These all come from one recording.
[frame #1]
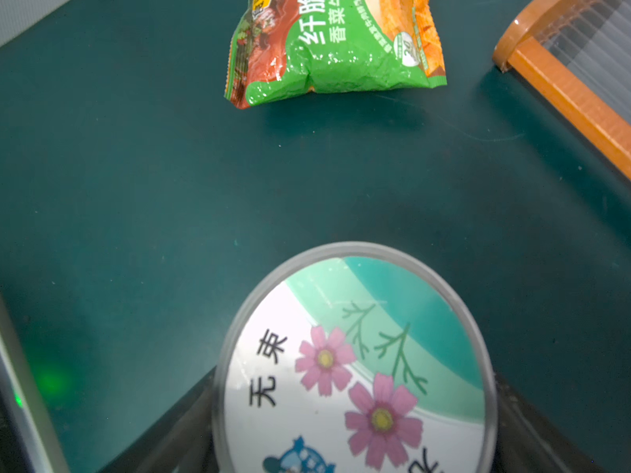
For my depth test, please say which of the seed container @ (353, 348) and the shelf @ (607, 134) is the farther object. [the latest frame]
the shelf
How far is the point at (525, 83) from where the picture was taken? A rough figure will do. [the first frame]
The depth is 18 cm.
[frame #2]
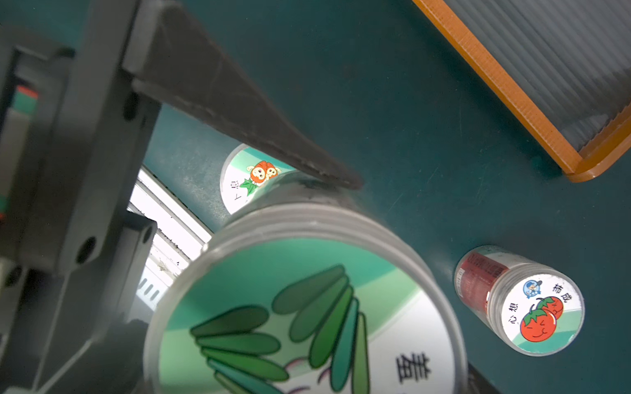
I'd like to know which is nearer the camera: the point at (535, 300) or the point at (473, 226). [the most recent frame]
The point at (535, 300) is nearer the lens.
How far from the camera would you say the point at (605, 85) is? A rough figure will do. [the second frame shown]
It's about 35 cm away.
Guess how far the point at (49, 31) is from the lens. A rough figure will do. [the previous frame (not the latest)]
Roughly 26 cm from the viewpoint.
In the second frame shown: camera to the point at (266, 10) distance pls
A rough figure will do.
Approximately 34 cm.
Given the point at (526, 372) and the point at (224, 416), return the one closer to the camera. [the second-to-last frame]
The point at (224, 416) is closer.
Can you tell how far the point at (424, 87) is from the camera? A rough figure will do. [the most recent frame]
Roughly 35 cm from the viewpoint.
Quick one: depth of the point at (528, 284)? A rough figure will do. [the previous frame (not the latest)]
The camera is 15 cm from the point at (528, 284).
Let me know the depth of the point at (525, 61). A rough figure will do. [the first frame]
Somewhere near 16 cm.
